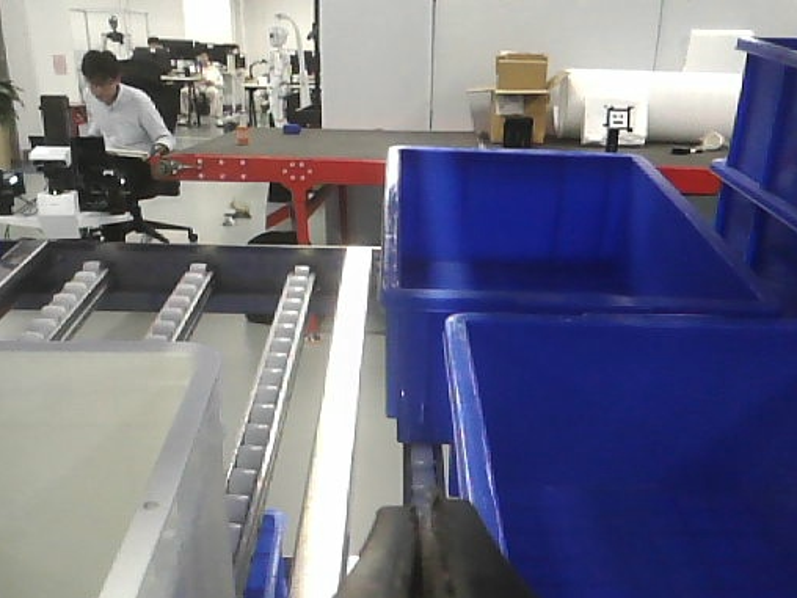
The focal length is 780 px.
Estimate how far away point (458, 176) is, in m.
1.01
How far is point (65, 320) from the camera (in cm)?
96.0
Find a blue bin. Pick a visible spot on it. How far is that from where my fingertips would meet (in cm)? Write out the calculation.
Where the fingertips would meet: at (424, 544), depth ≈ 12.0 cm
Blue bin: at (491, 228), depth ≈ 102.8 cm
Ahead = object depth − fingertip depth = 102.8 − 12.0 = 90.8 cm
Right of the fingertips ≈ 8.9 cm
Down from the fingertips ≈ -19.0 cm
Distance = √(ahead² + right² + down²) = √(90.8² + 8.9² + (-19.0)²) = 93.2 cm
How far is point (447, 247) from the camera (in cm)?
103.8
